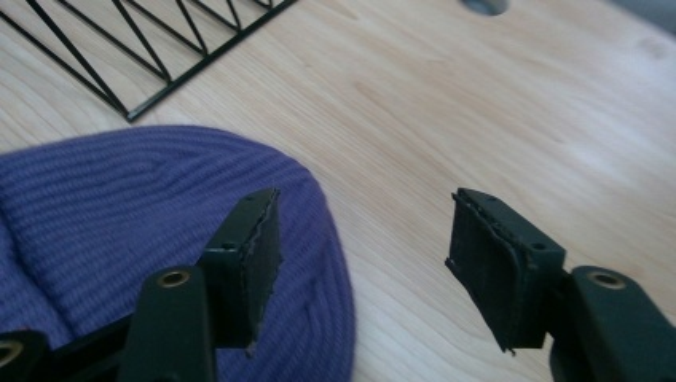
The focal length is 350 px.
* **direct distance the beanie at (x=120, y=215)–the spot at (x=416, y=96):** 8 in
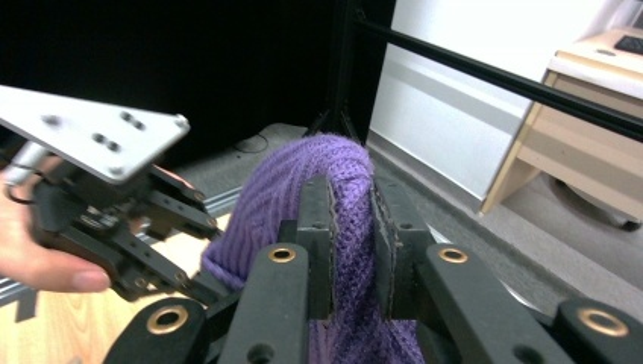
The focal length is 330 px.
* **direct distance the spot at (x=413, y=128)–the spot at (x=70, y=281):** 63 in
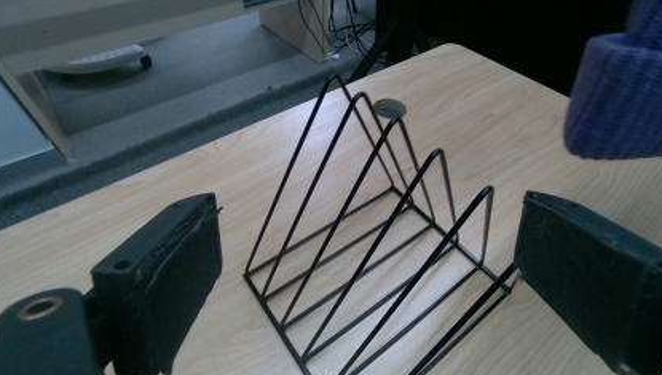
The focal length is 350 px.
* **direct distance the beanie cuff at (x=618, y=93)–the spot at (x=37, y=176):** 60 in
